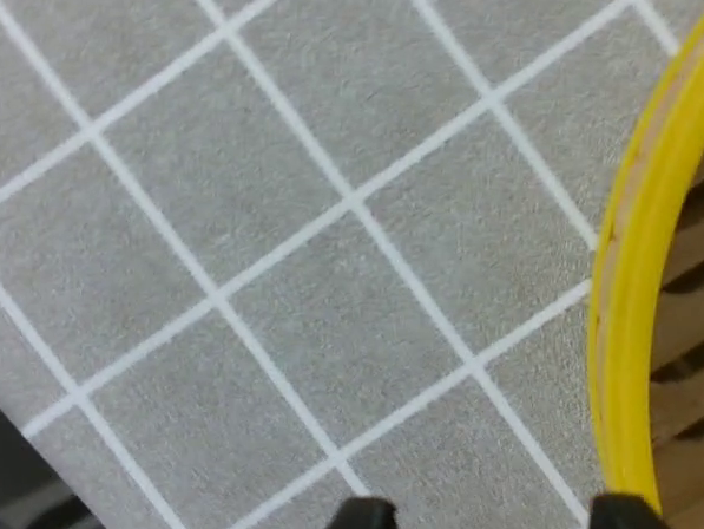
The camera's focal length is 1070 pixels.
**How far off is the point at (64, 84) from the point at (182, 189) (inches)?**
roughly 1.4 inches

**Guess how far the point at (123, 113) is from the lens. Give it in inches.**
roughly 10.0 inches

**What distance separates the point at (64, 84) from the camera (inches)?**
roughly 10.0 inches

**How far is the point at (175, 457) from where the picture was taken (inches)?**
roughly 10.1 inches

